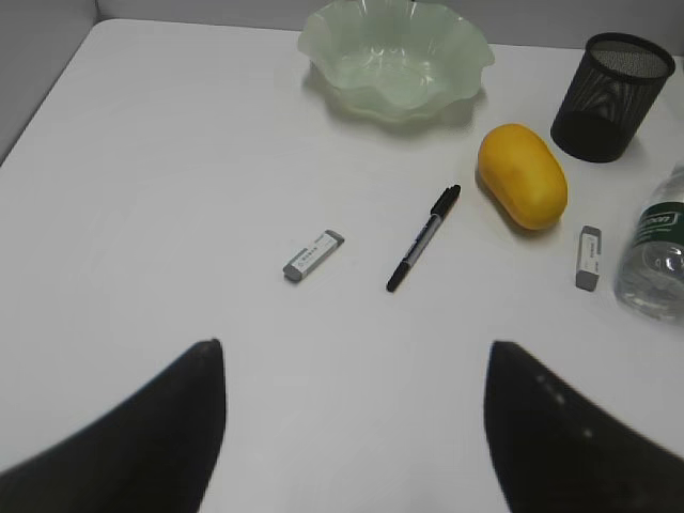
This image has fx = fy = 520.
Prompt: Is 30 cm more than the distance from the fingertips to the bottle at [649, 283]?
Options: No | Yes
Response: No

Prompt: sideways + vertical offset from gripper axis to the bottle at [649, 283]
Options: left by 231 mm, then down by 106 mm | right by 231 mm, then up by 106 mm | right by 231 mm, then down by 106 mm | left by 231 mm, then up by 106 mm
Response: right by 231 mm, then down by 106 mm

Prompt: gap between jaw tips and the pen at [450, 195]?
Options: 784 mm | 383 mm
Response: 383 mm

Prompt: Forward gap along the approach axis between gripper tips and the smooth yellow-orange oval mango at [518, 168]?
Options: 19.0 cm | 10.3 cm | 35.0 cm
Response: 35.0 cm

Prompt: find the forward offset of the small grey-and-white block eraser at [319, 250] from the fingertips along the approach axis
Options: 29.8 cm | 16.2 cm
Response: 29.8 cm

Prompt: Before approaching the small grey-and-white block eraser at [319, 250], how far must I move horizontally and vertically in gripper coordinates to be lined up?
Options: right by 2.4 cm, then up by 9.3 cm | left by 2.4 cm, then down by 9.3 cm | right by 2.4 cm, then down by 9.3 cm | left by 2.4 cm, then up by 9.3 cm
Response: left by 2.4 cm, then down by 9.3 cm

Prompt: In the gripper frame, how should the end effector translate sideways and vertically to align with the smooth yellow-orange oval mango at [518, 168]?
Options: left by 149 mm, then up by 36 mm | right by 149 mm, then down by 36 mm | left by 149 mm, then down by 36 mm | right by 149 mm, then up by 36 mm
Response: right by 149 mm, then down by 36 mm

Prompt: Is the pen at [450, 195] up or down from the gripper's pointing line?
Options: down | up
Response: down

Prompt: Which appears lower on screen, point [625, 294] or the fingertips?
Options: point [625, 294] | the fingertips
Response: the fingertips

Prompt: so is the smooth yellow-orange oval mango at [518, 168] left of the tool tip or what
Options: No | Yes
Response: No

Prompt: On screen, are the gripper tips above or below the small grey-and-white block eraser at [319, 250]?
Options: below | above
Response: below

